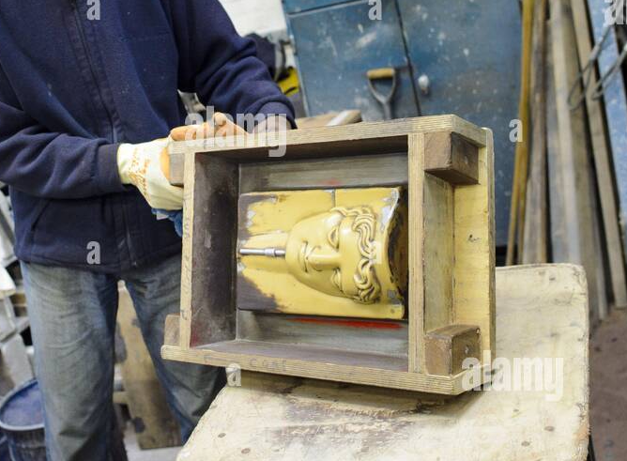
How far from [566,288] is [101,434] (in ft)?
3.47

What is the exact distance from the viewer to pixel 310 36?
3.31 m

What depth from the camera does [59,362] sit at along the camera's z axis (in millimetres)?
1814

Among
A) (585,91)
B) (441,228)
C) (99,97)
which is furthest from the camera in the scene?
(585,91)

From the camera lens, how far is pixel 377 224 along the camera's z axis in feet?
4.26

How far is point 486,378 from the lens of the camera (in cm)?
127

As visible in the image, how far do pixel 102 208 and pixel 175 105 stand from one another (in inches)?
11.0

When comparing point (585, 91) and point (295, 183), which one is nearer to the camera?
point (295, 183)

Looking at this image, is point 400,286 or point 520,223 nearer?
point 400,286

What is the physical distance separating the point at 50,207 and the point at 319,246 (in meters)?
0.68

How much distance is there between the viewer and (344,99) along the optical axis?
3362mm

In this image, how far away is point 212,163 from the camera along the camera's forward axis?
1.45 meters

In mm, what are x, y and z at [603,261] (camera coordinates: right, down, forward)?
(1001, 103, 3126)

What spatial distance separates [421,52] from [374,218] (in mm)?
2030

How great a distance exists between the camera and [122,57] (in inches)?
65.7

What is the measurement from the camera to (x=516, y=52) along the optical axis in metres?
3.13

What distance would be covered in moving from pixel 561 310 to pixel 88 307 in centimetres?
94

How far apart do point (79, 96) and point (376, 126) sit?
2.35ft

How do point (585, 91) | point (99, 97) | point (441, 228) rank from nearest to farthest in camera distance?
point (441, 228) < point (99, 97) < point (585, 91)

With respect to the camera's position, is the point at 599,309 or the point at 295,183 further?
the point at 599,309

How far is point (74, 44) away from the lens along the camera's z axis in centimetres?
166

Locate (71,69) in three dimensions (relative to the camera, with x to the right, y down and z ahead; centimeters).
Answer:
(-48, -32, 167)

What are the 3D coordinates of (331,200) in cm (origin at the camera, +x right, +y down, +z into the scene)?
(3, -5, 139)
